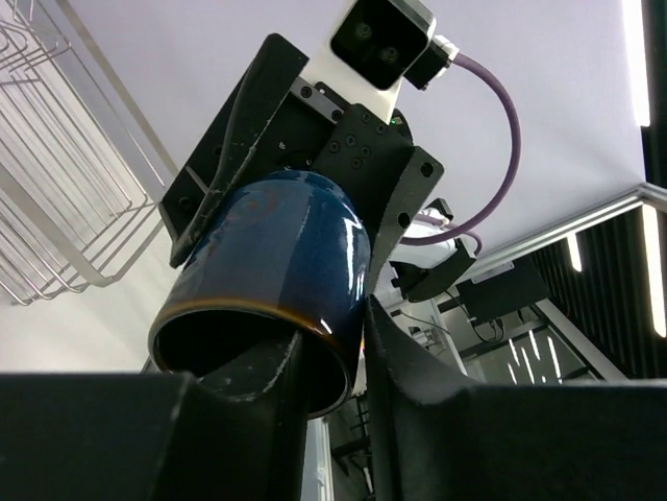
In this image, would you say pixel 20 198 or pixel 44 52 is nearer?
pixel 20 198

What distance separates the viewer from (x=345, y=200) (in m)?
0.167

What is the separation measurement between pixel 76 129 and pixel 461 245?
22.75 inches

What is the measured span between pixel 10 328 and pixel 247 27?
574 mm

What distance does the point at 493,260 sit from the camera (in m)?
0.930

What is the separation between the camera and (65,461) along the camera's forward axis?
3.1 cm

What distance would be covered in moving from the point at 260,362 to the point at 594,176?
98.6cm

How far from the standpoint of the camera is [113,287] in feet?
1.751

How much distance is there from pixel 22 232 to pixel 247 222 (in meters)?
0.429

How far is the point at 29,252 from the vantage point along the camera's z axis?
43.1 cm

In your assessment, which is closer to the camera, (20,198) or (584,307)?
(20,198)

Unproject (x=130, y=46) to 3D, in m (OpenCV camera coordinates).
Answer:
(-0.355, -0.349, 0.687)

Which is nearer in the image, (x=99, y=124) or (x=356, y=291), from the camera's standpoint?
(x=356, y=291)

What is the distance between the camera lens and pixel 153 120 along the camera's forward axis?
743 millimetres

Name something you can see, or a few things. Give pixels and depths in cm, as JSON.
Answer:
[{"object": "dark blue mug", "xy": [281, 251], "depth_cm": 12.7}, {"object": "dish rack", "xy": [63, 208], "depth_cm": 50.9}]

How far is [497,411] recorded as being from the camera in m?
0.033

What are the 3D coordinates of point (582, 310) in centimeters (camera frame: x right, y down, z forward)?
(272.6, 65.6, 455.2)

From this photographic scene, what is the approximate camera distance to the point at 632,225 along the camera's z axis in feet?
9.887
